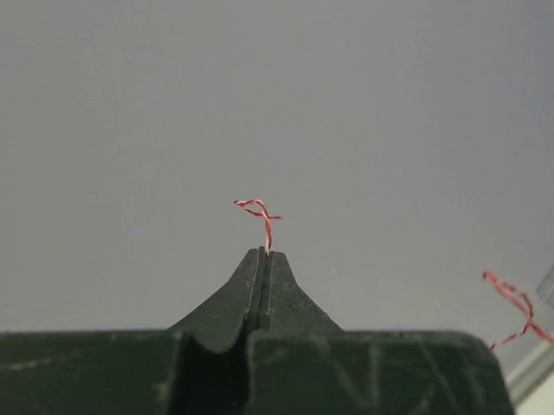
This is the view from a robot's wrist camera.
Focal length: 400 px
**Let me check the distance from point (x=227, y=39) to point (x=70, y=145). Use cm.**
15.0

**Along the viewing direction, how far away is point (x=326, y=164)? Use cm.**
39.2

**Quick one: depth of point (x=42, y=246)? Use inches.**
11.7

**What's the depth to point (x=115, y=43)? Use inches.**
11.8

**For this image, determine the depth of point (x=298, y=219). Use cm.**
38.8

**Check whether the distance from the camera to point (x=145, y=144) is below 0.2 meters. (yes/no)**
No

